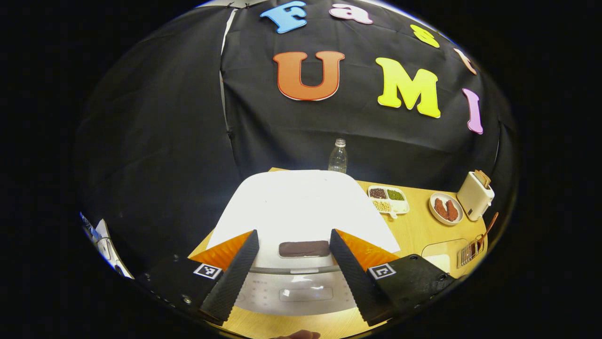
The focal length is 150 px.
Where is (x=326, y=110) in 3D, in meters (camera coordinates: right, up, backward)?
(0.108, 0.284, -0.574)

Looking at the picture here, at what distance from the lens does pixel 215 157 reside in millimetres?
655

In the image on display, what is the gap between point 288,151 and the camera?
698 millimetres

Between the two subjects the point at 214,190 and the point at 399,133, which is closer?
the point at 399,133

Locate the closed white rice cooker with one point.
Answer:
(301,207)

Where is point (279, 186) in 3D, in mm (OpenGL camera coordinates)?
(-45, -36, -306)

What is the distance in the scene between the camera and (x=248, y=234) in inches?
5.53

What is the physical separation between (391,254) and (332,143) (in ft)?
1.956

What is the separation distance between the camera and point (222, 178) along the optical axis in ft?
2.354

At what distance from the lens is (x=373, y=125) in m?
0.561

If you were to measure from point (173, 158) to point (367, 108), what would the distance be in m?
0.850

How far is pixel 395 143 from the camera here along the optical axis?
22.48 inches

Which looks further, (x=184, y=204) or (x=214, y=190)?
(x=214, y=190)

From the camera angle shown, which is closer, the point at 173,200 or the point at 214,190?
the point at 173,200

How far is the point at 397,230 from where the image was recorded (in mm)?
339

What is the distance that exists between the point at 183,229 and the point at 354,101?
1.051 metres

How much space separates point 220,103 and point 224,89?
0.094m

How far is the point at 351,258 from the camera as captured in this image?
92 mm
